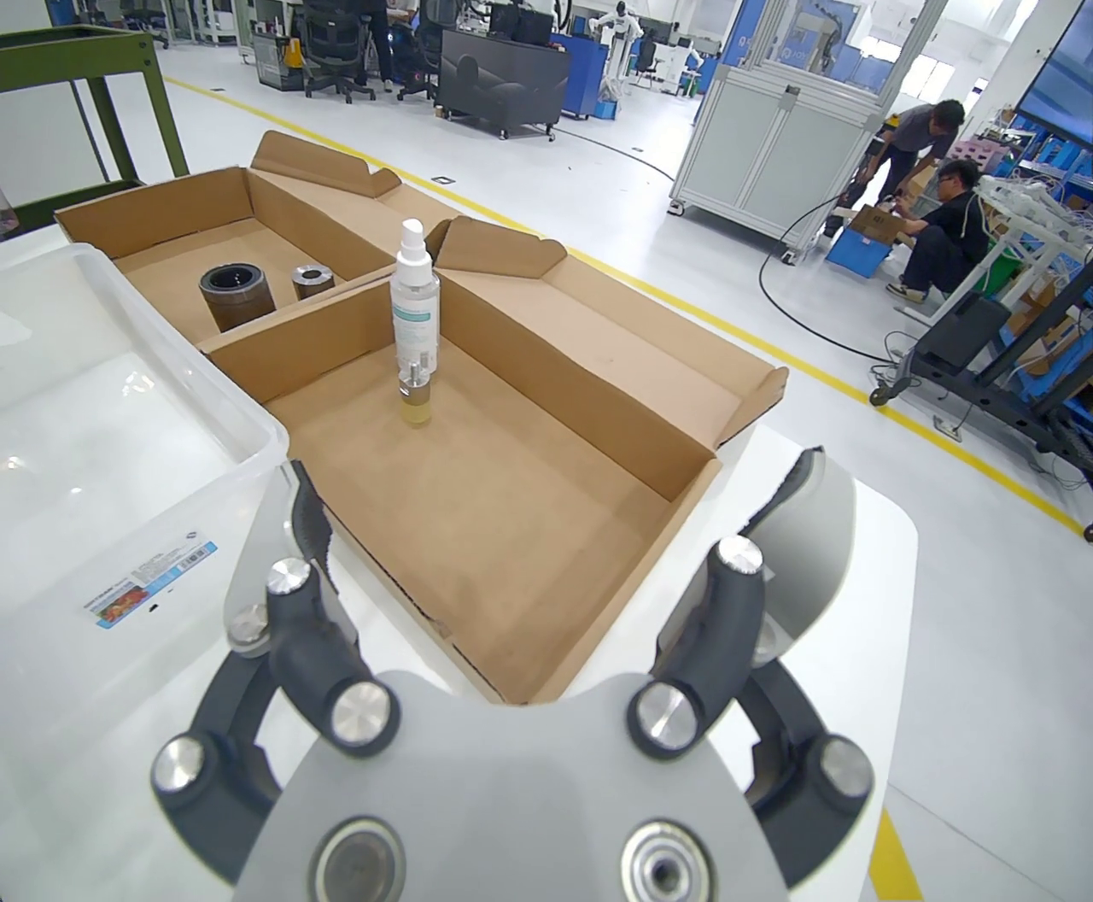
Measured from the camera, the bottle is 326 millimetres away.
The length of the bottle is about 110 millimetres.
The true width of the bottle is 39 millimetres.
